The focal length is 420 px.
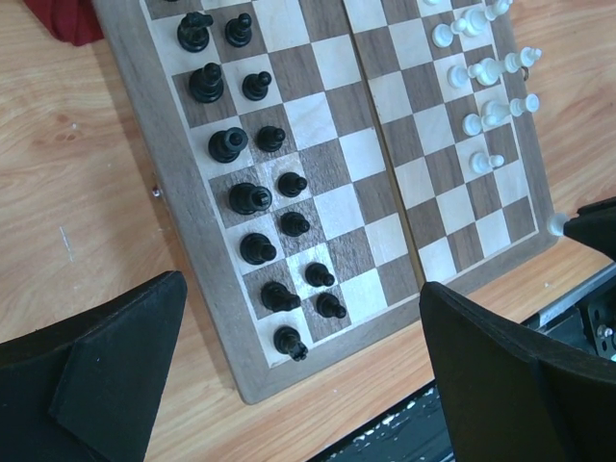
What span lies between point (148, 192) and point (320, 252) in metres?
0.115

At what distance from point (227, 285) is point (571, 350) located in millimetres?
195

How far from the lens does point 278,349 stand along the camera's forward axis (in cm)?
26.2

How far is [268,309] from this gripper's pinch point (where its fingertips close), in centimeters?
11.9

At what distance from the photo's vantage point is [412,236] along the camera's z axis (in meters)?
0.298

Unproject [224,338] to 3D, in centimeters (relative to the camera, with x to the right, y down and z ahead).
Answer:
(-5.1, 6.6, 25.3)

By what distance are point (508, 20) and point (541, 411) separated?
33.8 cm

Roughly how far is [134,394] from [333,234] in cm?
18.5

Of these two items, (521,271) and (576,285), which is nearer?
(521,271)

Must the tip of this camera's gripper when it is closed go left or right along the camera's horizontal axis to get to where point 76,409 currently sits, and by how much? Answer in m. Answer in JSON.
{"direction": "left", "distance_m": 0.043}

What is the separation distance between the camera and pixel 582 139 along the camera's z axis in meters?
0.397

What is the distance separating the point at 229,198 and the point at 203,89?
2.49 inches

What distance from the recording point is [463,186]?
1.029 feet

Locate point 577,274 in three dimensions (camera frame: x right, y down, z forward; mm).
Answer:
(262, 43, 405)

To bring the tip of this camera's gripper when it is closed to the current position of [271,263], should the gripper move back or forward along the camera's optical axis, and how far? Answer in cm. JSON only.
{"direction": "forward", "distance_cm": 11.3}

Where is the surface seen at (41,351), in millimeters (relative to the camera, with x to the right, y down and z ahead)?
(-49, 22, 75)

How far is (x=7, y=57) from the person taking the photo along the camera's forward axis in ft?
0.738

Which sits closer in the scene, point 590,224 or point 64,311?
point 64,311

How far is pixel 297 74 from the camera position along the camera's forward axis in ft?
0.852

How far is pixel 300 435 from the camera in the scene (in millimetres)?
304

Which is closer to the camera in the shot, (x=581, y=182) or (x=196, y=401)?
(x=196, y=401)

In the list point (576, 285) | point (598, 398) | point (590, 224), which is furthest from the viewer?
point (576, 285)

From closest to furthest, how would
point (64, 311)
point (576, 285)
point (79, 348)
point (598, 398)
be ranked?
point (598, 398) → point (79, 348) → point (64, 311) → point (576, 285)

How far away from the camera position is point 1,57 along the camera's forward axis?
0.224 metres

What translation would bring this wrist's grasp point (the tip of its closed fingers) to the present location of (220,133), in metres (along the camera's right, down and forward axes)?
(-0.048, -0.076, 0.090)

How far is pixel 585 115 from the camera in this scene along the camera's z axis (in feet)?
1.303

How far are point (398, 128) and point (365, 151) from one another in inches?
1.23
